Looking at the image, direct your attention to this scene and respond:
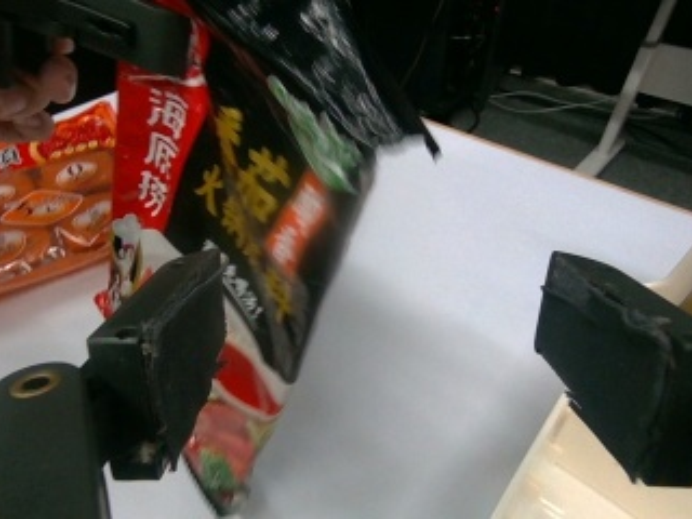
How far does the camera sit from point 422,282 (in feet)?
1.15

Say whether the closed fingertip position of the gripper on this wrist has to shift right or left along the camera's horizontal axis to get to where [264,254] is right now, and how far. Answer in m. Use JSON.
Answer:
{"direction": "left", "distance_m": 0.032}

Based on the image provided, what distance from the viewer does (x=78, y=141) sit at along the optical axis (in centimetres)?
47.4

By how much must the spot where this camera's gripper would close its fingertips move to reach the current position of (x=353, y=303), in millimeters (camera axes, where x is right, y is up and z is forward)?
(-1, -25, 223)

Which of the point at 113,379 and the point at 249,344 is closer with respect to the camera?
the point at 113,379

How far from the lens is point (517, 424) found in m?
0.27

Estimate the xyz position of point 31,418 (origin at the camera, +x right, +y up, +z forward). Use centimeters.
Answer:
(-3.8, -1.9, 5.5)

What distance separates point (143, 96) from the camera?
0.638 ft

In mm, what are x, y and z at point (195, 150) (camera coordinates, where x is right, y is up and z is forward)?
(-60, 43, 184)

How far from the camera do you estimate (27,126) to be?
23.9 cm

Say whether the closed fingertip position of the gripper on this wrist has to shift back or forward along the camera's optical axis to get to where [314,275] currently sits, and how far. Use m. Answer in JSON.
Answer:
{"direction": "forward", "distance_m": 0.026}

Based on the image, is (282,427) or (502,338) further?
(502,338)

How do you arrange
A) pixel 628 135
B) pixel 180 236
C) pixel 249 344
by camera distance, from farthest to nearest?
pixel 628 135
pixel 180 236
pixel 249 344

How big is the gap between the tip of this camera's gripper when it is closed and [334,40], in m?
0.07

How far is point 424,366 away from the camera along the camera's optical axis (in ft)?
0.98

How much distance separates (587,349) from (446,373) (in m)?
0.22

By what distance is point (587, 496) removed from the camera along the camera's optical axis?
0.783ft

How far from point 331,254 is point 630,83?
1.72 m

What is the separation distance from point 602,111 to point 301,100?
2158mm

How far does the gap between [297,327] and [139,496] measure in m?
0.16

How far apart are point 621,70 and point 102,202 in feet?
7.06

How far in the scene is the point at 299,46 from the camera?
0.13 m

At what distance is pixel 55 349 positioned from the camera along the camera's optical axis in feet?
0.99

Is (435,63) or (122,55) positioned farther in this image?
(435,63)

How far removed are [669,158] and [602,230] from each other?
1.64m

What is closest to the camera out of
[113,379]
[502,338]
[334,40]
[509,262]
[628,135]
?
[113,379]

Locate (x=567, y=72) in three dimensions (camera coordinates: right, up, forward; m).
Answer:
(0.963, 0.814, 2.056)
